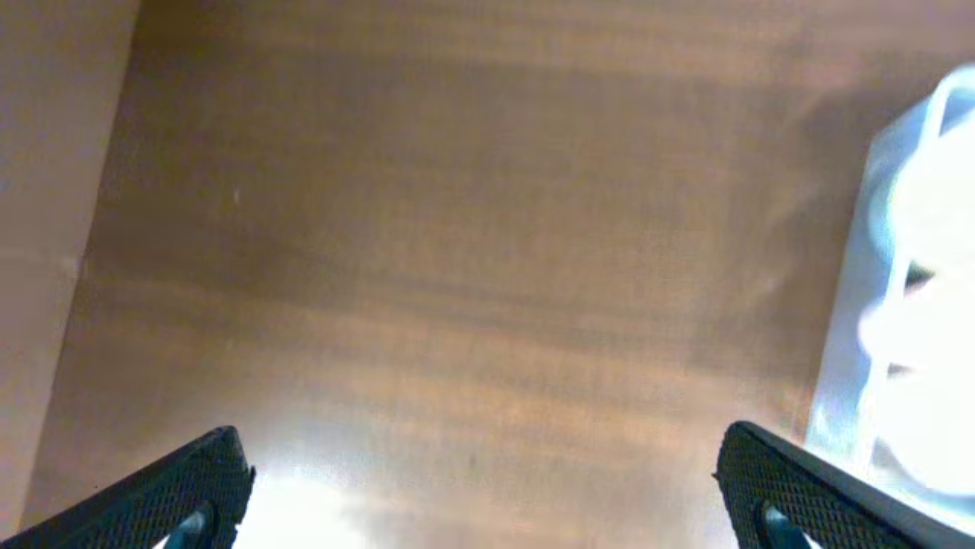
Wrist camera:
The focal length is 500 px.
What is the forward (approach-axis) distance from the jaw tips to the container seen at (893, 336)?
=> 22.2 cm.
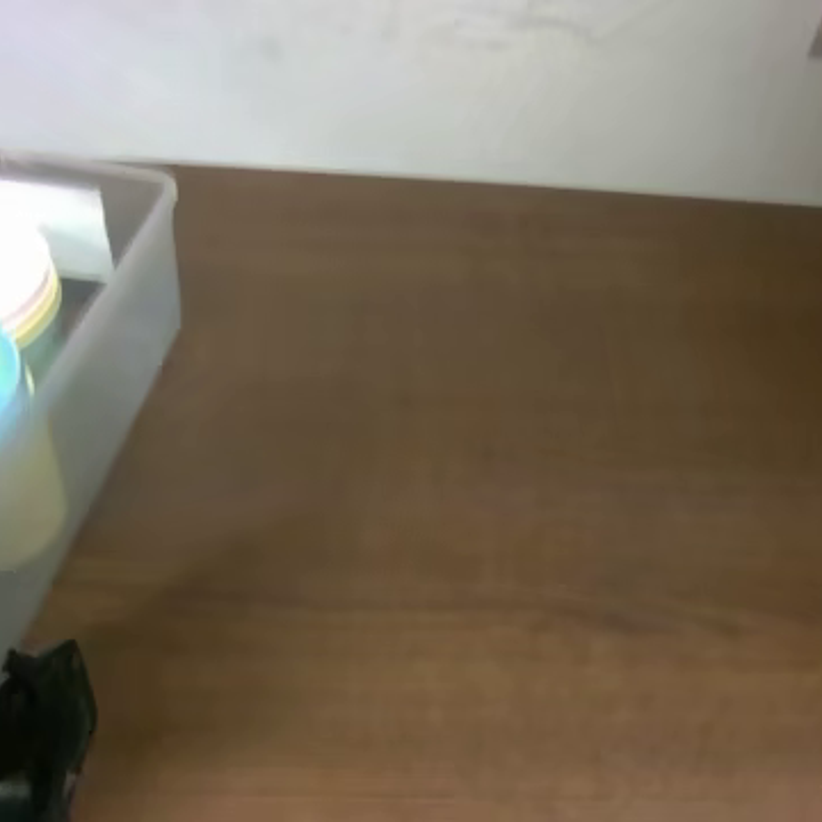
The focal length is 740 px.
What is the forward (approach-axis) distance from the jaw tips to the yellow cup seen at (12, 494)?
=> 17.3 cm.
